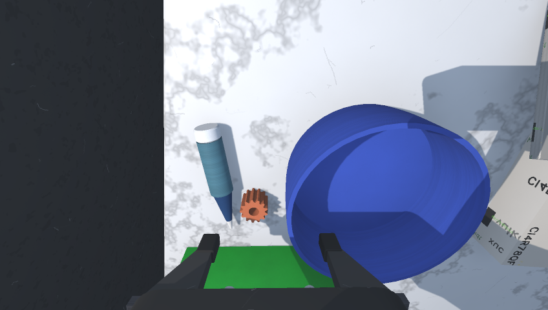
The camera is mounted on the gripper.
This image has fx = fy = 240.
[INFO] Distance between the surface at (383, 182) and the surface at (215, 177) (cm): 12.7
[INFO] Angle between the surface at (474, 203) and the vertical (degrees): 0
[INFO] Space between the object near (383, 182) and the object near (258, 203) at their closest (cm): 1.6
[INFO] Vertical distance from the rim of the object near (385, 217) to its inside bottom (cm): 4.6
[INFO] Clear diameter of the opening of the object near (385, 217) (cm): 11.1
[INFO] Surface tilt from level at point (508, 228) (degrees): 90
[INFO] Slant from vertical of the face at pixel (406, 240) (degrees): 2
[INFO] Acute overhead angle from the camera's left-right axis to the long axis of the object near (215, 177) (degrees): 83
